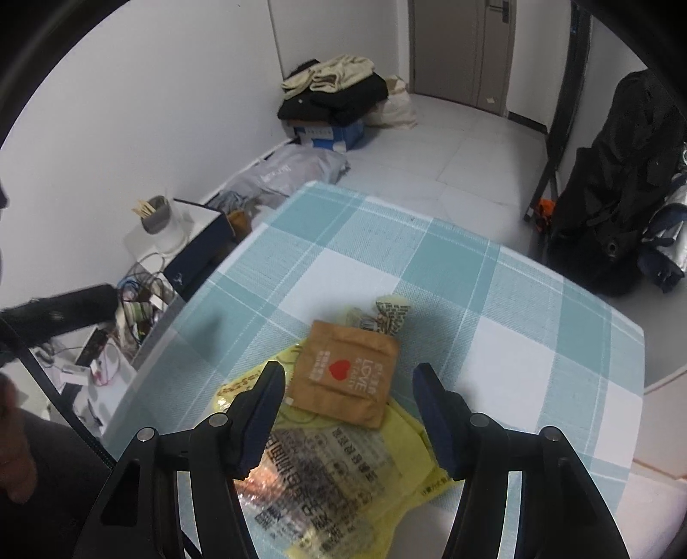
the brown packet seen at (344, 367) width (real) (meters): 0.062
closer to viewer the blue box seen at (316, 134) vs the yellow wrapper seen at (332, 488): yellow wrapper
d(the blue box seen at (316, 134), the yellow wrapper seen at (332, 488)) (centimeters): 134.9
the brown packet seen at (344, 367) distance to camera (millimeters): 162
